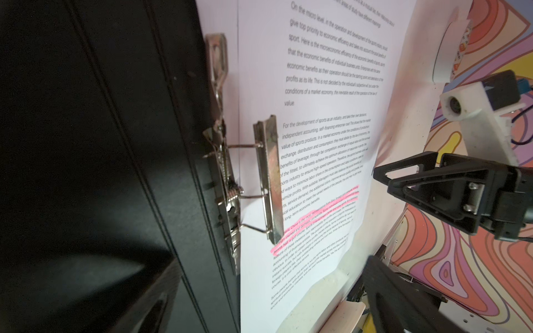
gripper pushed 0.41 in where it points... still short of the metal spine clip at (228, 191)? Yes.
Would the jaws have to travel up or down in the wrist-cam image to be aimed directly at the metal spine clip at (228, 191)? Up.
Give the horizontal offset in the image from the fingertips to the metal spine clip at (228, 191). 0.8 in left.
